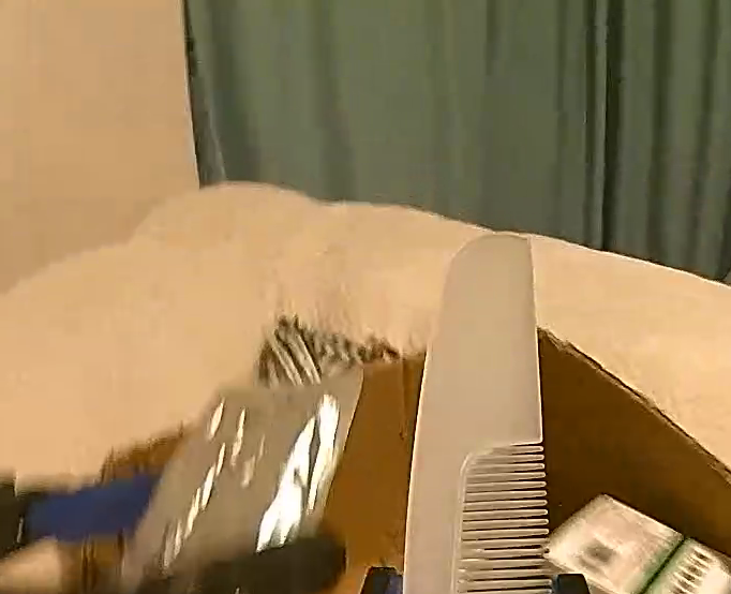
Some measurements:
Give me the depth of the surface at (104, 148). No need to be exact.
100 centimeters.

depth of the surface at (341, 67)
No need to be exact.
I'd say 139 centimeters.

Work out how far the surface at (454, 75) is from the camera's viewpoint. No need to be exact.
Roughly 170 centimeters.

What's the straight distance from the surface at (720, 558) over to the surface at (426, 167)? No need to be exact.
Approximately 152 centimeters.

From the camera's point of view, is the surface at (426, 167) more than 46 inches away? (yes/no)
yes

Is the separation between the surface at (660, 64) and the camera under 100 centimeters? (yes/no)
no

